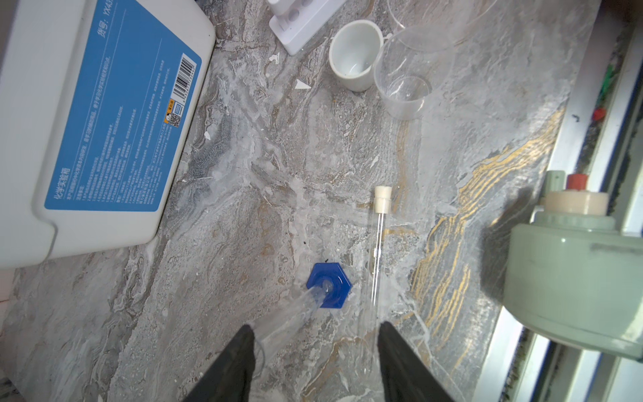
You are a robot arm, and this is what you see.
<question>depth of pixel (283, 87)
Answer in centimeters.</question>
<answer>24.8</answer>
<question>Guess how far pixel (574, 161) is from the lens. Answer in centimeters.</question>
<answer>16.5</answer>
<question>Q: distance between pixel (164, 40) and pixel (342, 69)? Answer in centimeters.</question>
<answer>17.9</answer>
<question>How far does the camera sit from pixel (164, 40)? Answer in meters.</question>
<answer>0.224</answer>
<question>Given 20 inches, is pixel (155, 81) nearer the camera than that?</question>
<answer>yes</answer>
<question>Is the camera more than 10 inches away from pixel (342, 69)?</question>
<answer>no</answer>
